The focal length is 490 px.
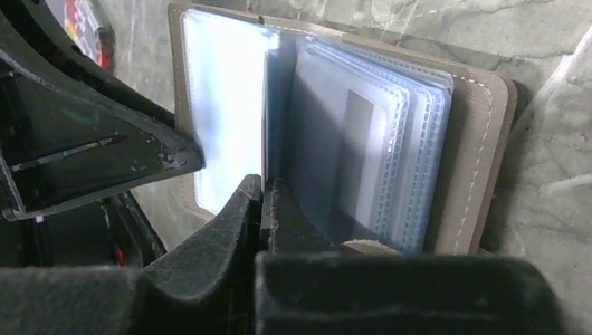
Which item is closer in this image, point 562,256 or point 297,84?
point 562,256

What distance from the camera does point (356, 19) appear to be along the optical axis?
0.470 feet

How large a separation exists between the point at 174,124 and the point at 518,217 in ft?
0.528

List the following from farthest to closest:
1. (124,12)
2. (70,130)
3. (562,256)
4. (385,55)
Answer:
(124,12) > (70,130) > (385,55) > (562,256)

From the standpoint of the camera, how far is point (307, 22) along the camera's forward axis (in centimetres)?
16.5

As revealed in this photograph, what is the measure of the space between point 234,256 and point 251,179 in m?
0.061

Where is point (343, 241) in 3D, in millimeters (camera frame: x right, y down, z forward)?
(14, 21, 144)

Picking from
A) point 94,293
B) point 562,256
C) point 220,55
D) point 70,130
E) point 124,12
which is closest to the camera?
point 94,293

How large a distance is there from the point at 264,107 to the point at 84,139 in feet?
0.295

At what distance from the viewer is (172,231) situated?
340 millimetres

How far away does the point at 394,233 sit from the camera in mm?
128

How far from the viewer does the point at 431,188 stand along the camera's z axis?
117mm

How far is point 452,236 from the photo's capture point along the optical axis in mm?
119

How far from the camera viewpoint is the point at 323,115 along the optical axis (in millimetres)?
145

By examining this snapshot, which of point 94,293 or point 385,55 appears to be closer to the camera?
point 94,293

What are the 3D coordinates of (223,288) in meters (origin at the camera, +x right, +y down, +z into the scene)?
(-0.010, 0.017, 0.068)

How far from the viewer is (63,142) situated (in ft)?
0.680

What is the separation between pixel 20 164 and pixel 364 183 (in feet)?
0.516

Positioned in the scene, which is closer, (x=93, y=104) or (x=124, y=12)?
(x=93, y=104)

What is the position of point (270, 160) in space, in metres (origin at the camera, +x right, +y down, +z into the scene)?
(-0.009, -0.003, 0.169)

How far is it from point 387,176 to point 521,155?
32 millimetres

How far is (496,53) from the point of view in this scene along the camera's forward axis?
0.351 ft
